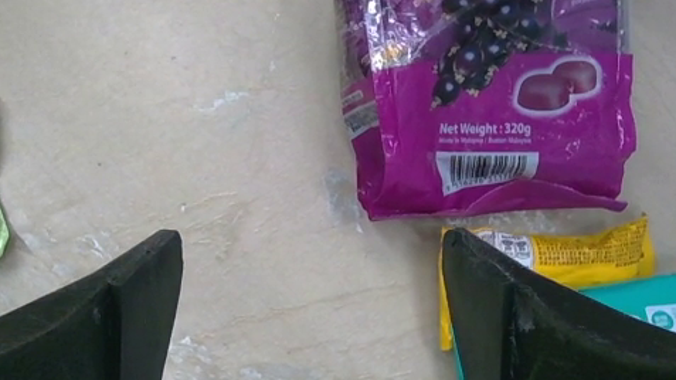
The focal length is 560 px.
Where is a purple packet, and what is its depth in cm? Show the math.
Position in the image: (486, 101)
Endpoints: (348, 45), (626, 33)
Size in the image = sqrt((626 - 348)^2 + (45 - 33)^2) = 278 px
Real size ≈ 12.8 cm
Distance from the camera = focal length * real size / size in the image = 560 * 12.8 / 278 = 25.8 cm
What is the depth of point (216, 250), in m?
0.298
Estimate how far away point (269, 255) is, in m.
0.299
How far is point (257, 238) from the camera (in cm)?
29.9
